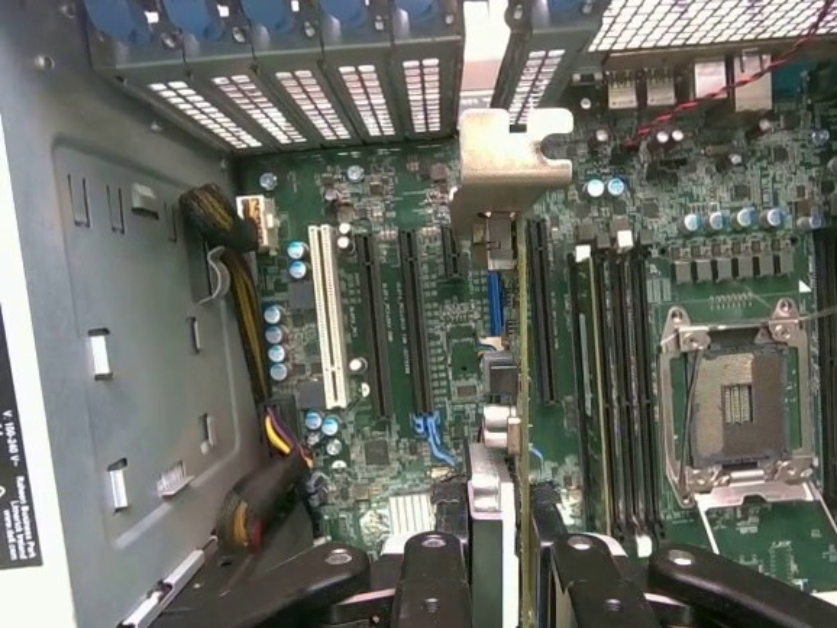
Along the camera's viewing axis, the green motherboard at pixel 406,204 is 27.7 cm out.
A grasp on the empty processor socket at pixel 740,400 requires a jaw opening of about 7.6 cm.
Between the green motherboard at pixel 406,204 and the empty processor socket at pixel 740,400, the distance is 19.3 cm.
The z-distance from the camera to the empty processor socket at pixel 740,400 is 28.6 cm.
